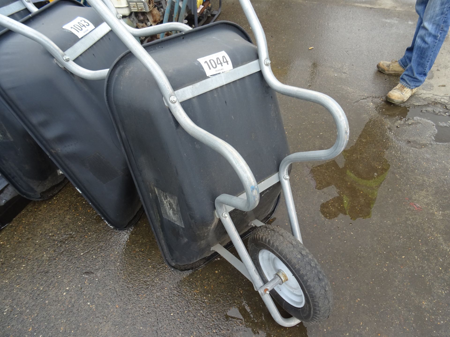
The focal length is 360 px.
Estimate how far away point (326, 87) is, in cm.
256.0
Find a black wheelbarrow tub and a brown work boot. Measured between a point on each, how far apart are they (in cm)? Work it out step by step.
Black wheelbarrow tub: at (186, 158), depth ≈ 110.5 cm
Brown work boot: at (400, 94), depth ≈ 235.1 cm
Difference in the image plane ≈ 135.0 cm
Depth difference = 235.1 - 110.5 = 124.6 cm
Straight-line distance = √(difference in the image plane² + depth difference²) = √(135.0² + 124.6²) = 183.7 cm
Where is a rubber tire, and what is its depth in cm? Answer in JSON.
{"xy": [298, 269], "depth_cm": 117.9}
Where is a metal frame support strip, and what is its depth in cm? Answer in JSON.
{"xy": [217, 81], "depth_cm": 112.4}
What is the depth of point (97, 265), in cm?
166.5
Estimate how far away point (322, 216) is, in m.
1.801
